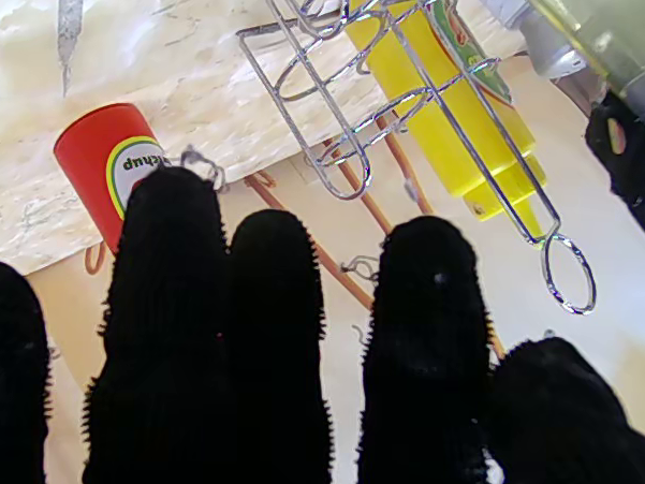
### What distance is point (408, 76) from the camera at (meters)? Reply in plain English.
Looking through the camera, point (408, 76) is about 0.312 m away.

### Report the depth value at point (398, 63). Measure in meters. Reply in plain English.
The camera sees point (398, 63) at a depth of 0.312 m.

### what depth is point (245, 132) at
Measure in meters. Reply in plain English.
Seen from the camera, point (245, 132) lies at a depth of 0.416 m.

### distance point (245, 132) and point (30, 132)
Measure in meters. Reply in plain English.
A string stretched from point (245, 132) to point (30, 132) would measure 0.182 m.

### Report the depth value at point (602, 314). Measure in meters. Reply in plain English.
Point (602, 314) lies at roughly 0.629 m from the camera.

